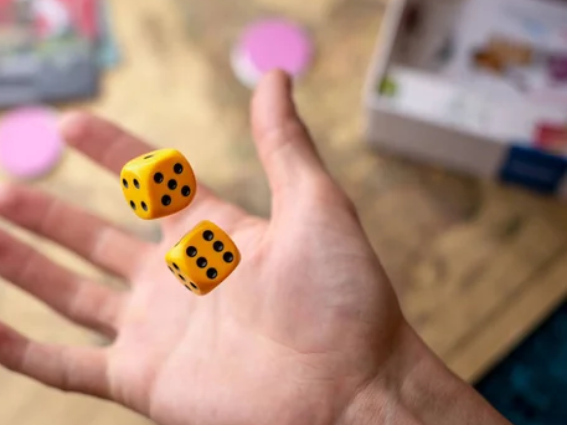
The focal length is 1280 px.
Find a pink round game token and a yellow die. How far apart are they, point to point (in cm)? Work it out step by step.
Pink round game token: pixel (272, 50), depth ≈ 55.0 cm
Yellow die: pixel (158, 184), depth ≈ 37.4 cm
Gap across the image ≈ 7.6 cm
Depth gap = 55.0 - 37.4 = 17.6 cm
Distance = √(gap across the image² + depth gap²) = √(7.6² + 17.6²) = 19.2 cm
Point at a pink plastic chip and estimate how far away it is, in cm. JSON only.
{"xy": [27, 142], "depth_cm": 54.2}
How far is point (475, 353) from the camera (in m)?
0.500
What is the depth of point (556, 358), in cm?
50.6
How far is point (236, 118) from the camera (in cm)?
54.2
